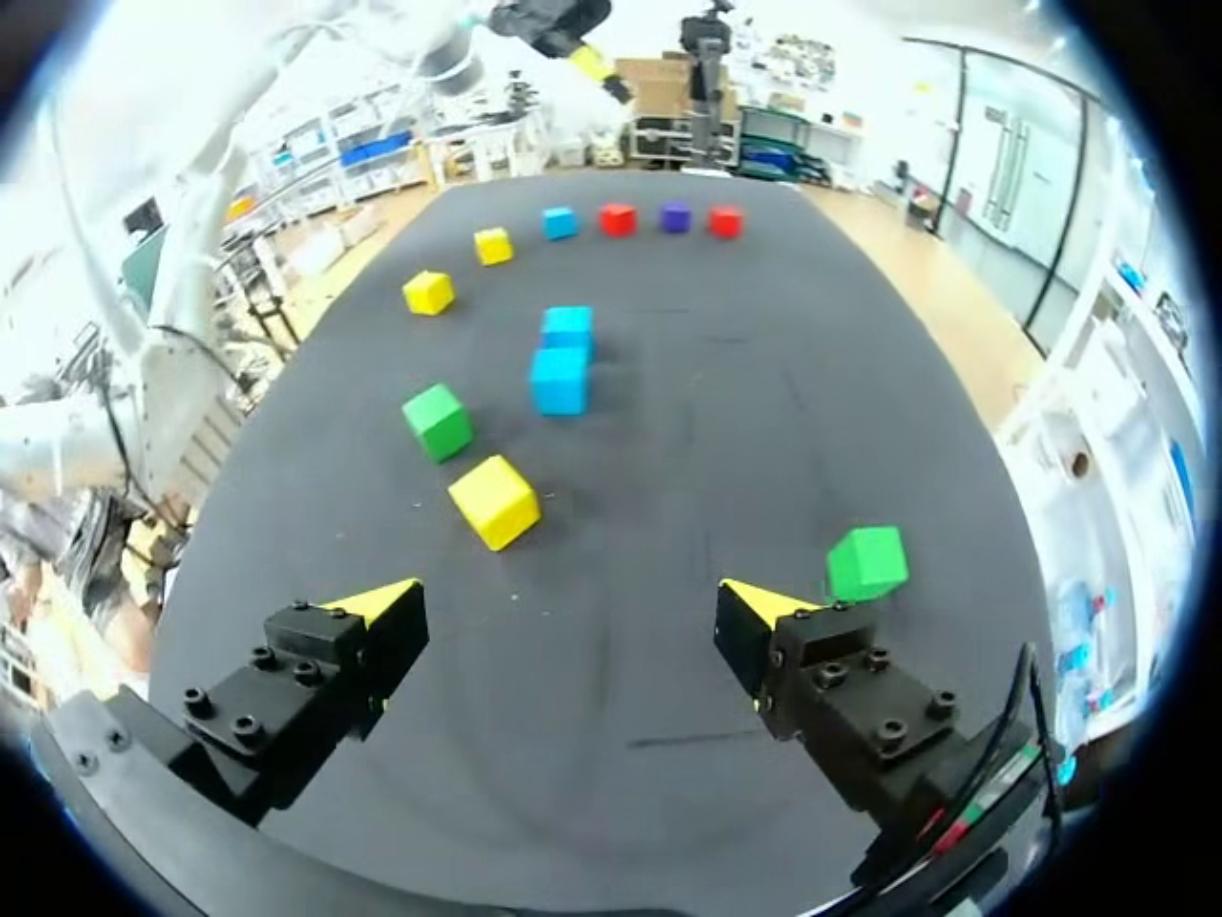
With view-space z negative in front of the camera, would the red cube at (617, 214) or the blue cube at (562, 367) have a z of smaller magnitude? Answer the red cube at (617, 214) or the blue cube at (562, 367).
The blue cube.
To get the yellow cube at (493, 495) sharp after focusing on the red cube at (617, 214), would the focus have to move closer in?
Yes.
